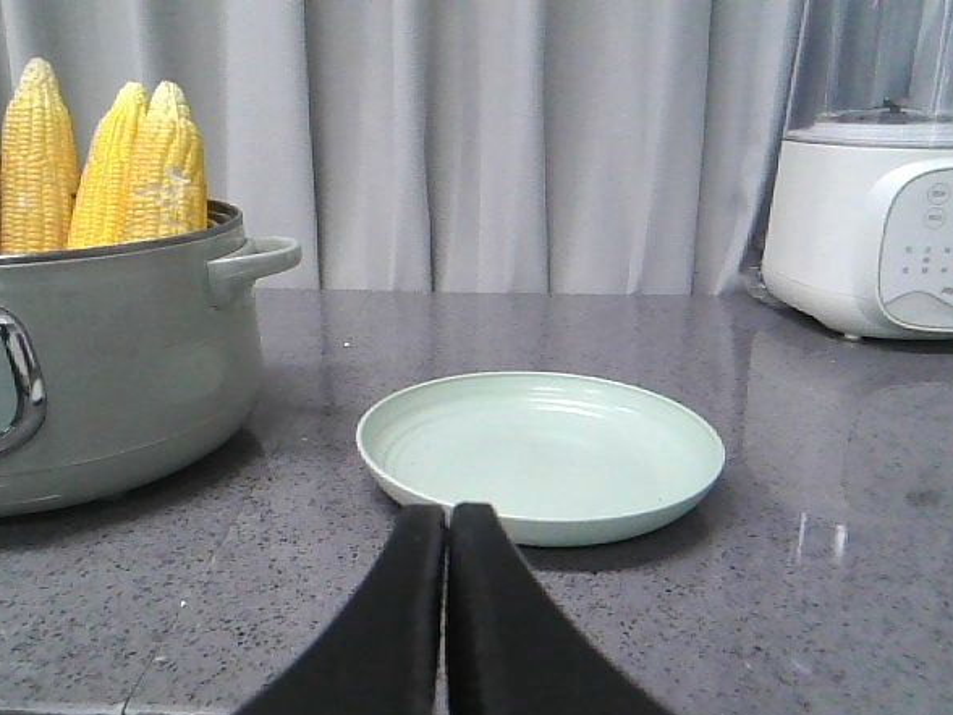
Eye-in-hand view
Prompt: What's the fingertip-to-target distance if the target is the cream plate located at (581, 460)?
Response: 34.7 centimetres

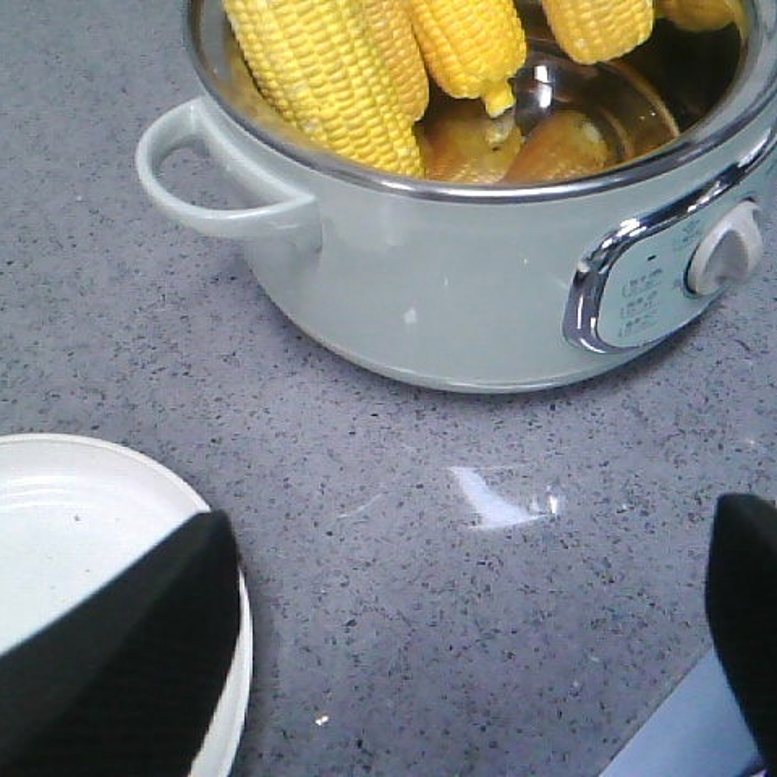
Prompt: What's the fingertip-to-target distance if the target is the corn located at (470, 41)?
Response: 29.5 centimetres

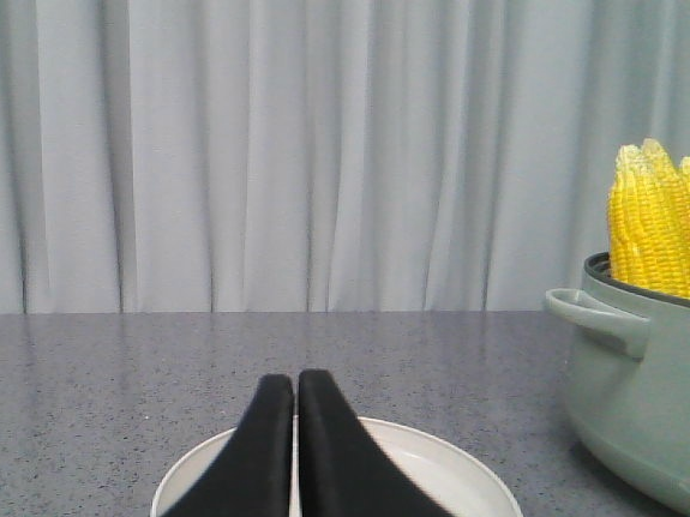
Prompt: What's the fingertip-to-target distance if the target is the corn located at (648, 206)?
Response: 38.3 centimetres

